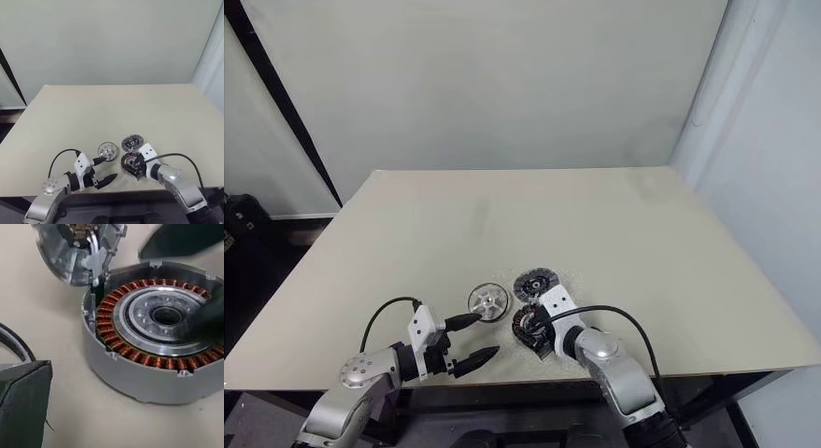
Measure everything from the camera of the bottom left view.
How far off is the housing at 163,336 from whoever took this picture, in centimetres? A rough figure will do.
approximately 18 centimetres
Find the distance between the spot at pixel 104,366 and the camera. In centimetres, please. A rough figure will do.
approximately 18 centimetres
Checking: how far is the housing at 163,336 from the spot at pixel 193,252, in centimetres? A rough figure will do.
approximately 6 centimetres
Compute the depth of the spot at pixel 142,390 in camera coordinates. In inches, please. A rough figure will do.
approximately 7 inches
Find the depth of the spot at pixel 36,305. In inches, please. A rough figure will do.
approximately 9 inches
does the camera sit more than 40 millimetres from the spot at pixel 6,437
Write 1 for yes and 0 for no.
1
